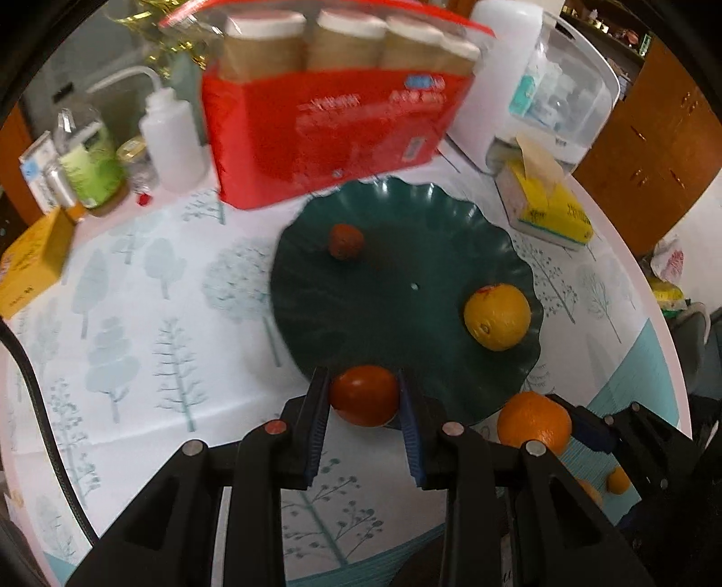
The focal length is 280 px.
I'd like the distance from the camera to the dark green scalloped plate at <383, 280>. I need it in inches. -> Close to 9.2in.
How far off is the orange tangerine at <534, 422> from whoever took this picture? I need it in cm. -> Roughly 11.1cm.
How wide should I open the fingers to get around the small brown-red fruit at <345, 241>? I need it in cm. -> Around 3.0cm, I'd say.
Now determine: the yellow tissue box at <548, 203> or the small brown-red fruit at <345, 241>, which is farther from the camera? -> The yellow tissue box is farther.
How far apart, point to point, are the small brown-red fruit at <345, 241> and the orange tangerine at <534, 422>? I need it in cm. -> The distance is about 18.5cm.
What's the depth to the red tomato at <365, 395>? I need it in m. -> Roughly 0.105m.
